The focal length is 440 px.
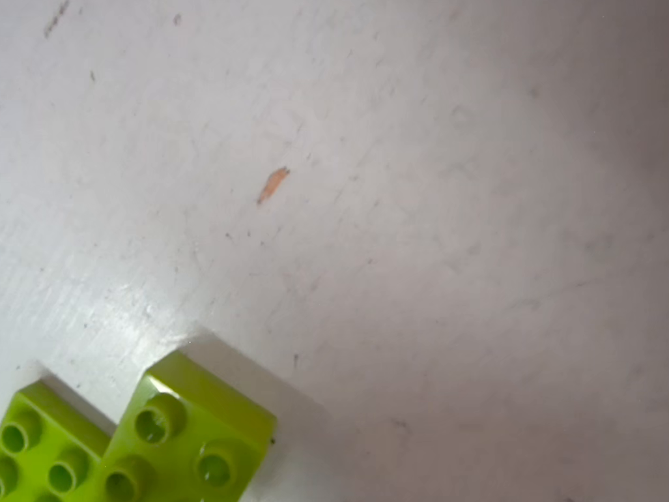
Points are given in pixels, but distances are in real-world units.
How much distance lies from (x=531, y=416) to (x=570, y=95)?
0.207ft

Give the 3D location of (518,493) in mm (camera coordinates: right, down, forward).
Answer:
(40, 52, 108)

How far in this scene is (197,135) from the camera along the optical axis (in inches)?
4.16

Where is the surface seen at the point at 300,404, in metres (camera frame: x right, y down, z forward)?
(-0.009, 0.036, 0.107)

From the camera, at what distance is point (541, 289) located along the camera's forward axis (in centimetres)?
10.7

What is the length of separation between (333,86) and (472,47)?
0.028 meters

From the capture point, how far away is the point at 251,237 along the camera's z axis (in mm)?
106

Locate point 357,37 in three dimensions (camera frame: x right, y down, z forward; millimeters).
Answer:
(3, -43, 105)

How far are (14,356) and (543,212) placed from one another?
0.451 feet

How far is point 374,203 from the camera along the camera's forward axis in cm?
10.6

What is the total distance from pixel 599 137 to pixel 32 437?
5.67 inches

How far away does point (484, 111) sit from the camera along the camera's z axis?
106mm

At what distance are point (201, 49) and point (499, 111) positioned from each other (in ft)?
0.220

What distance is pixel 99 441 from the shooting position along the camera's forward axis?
0.337 ft

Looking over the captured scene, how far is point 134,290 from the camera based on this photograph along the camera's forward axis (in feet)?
0.349

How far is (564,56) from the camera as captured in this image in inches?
4.17

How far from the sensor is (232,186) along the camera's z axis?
106 mm

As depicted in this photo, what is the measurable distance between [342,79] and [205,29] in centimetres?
3.4
